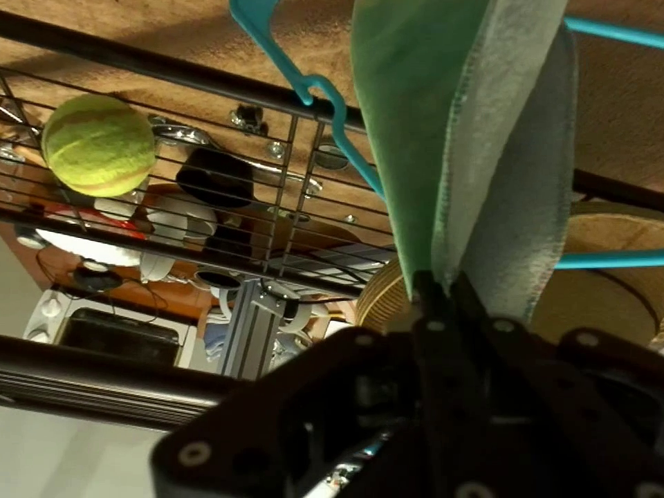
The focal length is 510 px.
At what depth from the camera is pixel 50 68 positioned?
19.85 inches

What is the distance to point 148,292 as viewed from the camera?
1208 mm

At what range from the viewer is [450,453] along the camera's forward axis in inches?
2.98

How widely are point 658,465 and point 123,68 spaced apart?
307mm

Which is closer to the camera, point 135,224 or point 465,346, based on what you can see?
point 465,346

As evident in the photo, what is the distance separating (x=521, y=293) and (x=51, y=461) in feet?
8.164

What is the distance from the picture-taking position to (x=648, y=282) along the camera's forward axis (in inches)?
15.04

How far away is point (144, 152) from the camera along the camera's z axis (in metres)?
0.320

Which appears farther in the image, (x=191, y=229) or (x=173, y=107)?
(x=191, y=229)

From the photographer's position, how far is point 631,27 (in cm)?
36.4

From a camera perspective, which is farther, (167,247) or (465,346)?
(167,247)

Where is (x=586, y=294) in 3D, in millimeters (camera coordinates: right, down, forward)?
(188, 34, 369)

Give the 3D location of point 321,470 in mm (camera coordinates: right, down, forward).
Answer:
(-2, 47, 107)

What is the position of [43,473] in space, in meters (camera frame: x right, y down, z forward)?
(-1.189, 0.926, 2.123)

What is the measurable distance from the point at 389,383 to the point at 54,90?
524mm

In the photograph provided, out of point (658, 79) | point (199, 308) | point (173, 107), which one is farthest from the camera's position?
point (199, 308)

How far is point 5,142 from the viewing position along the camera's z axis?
2.056ft

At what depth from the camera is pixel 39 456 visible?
2141mm

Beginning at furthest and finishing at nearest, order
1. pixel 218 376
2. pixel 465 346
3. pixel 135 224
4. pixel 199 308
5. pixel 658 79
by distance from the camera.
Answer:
pixel 199 308
pixel 135 224
pixel 658 79
pixel 218 376
pixel 465 346

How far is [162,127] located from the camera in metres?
0.568

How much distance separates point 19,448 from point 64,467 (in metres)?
0.200

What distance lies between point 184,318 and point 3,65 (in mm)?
887

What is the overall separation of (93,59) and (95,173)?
64 mm
